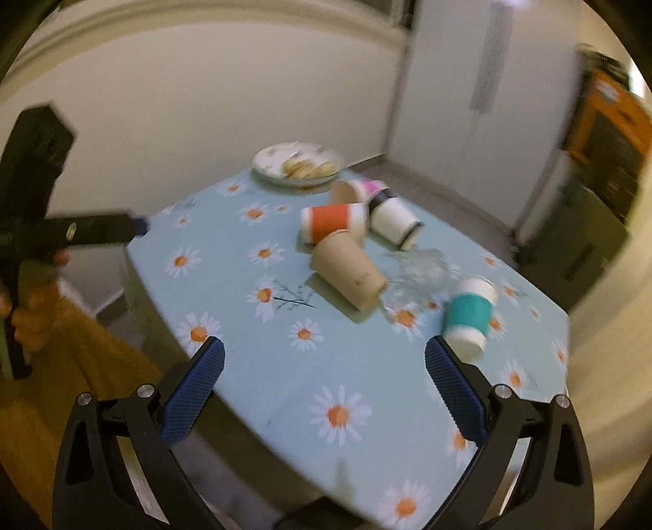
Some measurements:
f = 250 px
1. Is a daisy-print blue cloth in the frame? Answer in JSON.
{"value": true}
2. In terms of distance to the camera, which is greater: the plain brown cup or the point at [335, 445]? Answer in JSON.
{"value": "plain brown cup"}
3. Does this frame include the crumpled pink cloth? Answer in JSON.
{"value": false}
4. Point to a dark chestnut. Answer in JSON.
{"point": null}
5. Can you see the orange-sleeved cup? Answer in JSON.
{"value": true}
